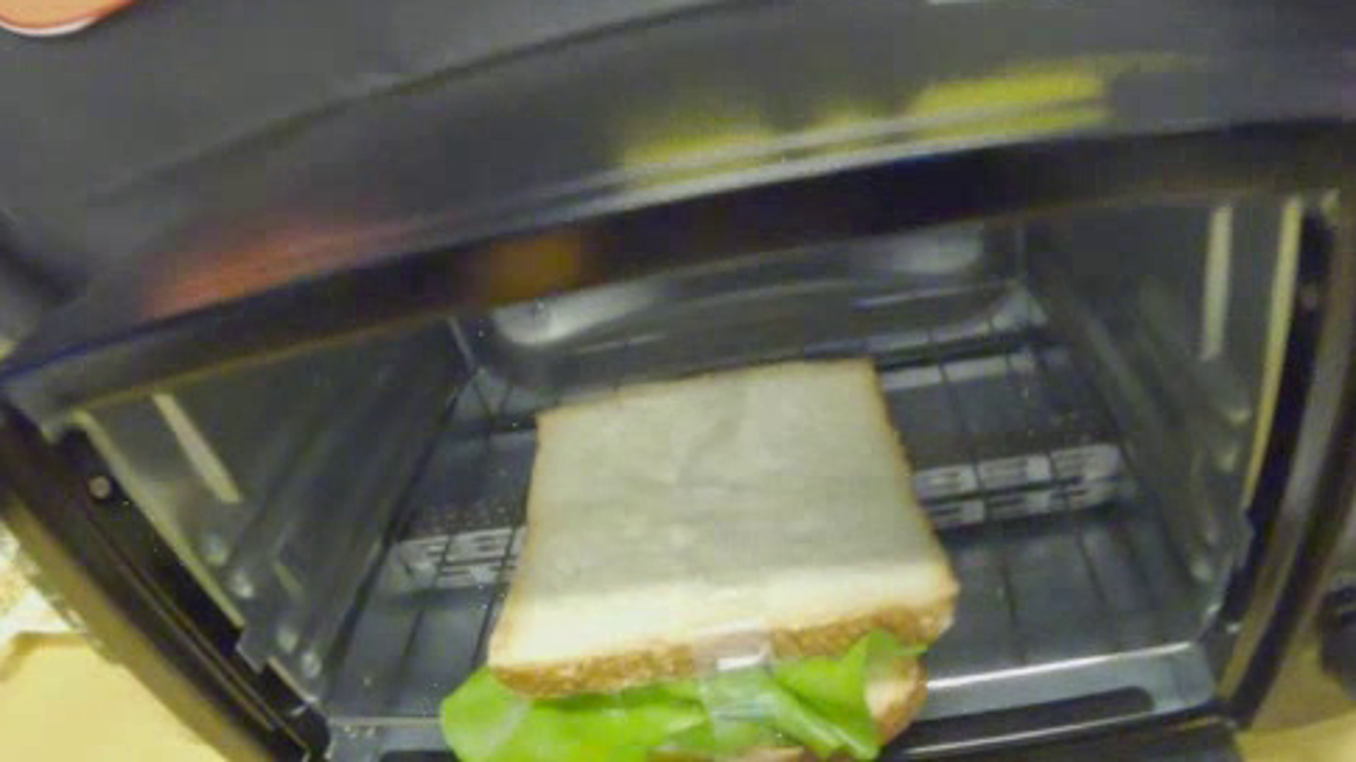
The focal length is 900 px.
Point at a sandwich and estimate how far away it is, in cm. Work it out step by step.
Location: (729, 598)
Opposite edges: (500, 610), (942, 553)
Size in pixels = √((942 - 500)² + (610 - 553)²) = 446 px
True size ≈ 11.1 cm
Depth = focal length × true size / size in pixels = 900 × 11.1 / 446 = 22.4 cm
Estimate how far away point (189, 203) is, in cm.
56.2
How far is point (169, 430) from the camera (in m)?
0.21
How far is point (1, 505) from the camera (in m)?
0.17
